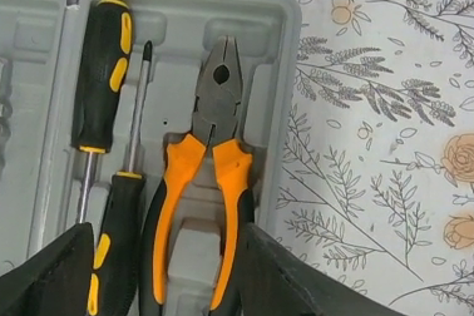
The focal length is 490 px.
Input: Suppose this photo were printed on window glass so it reads correctly from indoors. Seen from outdoors, is the black-and-orange screwdriver at pixel (109, 25) to the right or left of the pliers at pixel (218, 90)?
Output: right
Input: Suppose the black-and-orange screwdriver at pixel (109, 25) got nudged directly toward the pliers at pixel (218, 90). Would it move to the left or right in the image?
Output: right
